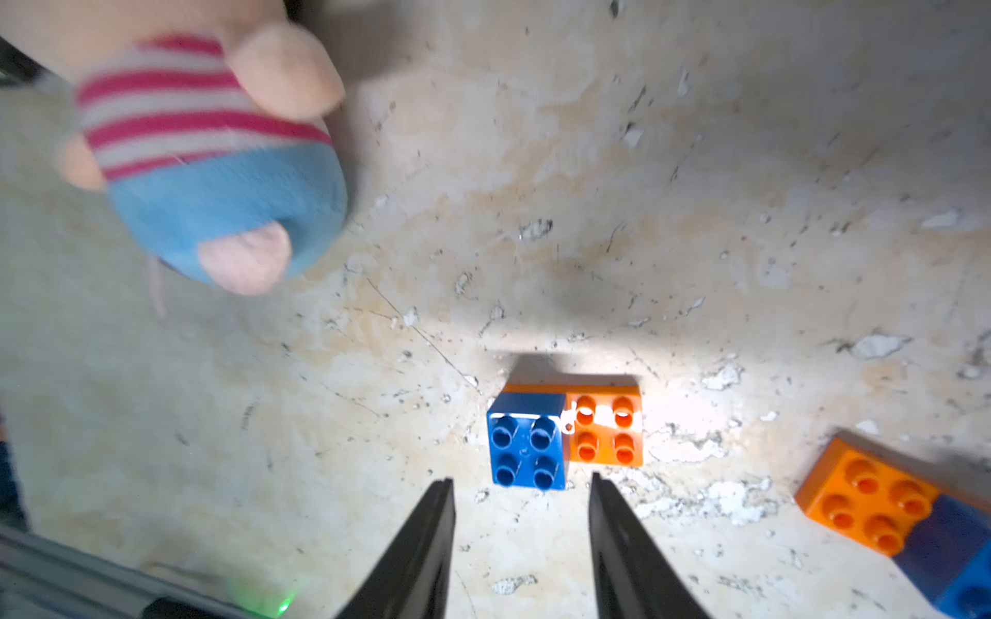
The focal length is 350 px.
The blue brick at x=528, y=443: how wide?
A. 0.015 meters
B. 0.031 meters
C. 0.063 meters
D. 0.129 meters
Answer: B
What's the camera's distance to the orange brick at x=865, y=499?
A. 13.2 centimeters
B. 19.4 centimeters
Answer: A
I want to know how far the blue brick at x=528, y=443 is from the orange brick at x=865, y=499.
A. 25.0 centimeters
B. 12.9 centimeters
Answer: B
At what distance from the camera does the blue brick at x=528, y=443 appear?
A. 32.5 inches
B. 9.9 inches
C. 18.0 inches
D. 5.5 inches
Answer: D
